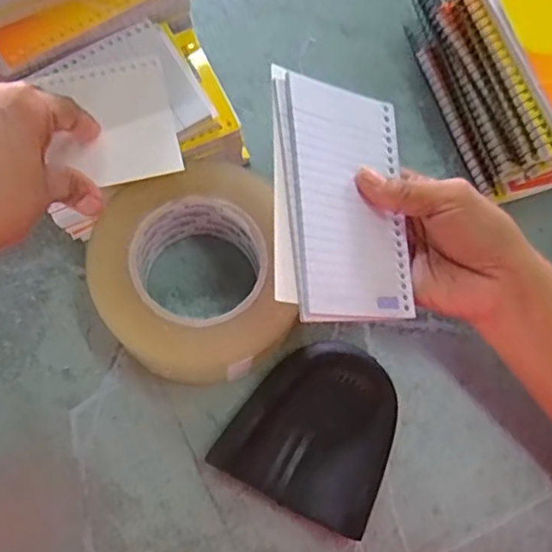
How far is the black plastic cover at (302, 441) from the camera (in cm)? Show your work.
Edges: (359, 347), (280, 505)
Physical size ≈ 10.9 cm
Size in the image = √((359 − 280)² + (505 − 347)²) = 177 px
Focal length ≈ 600 px
Depth = focal length × physical size / size in the image = 600 × 10.9 / 177 = 36.9 cm
